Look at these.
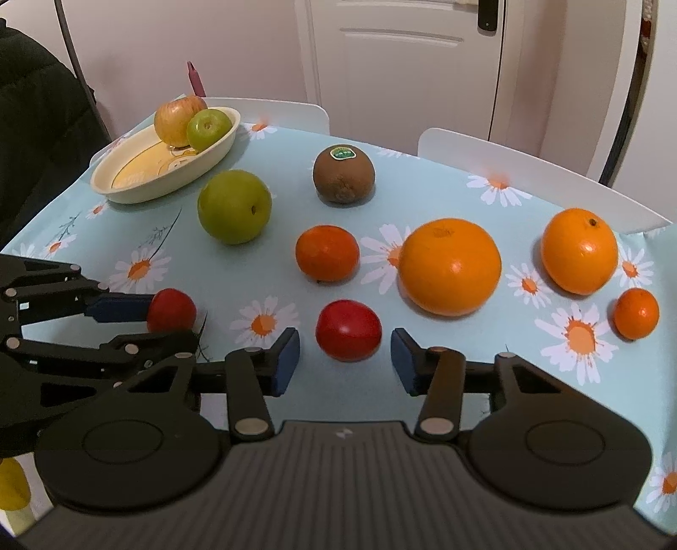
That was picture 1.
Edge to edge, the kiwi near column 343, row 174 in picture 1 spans 5.0 cm.
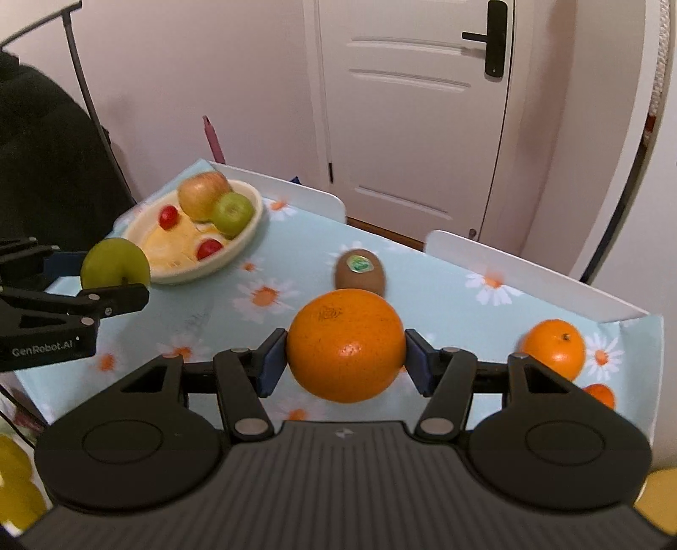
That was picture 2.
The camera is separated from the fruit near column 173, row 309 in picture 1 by 16.1 cm.
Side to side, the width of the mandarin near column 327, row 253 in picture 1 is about 3.9 cm.
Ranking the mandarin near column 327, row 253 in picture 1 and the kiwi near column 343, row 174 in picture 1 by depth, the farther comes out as the kiwi.
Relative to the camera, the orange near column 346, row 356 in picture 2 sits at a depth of 11.4 cm.
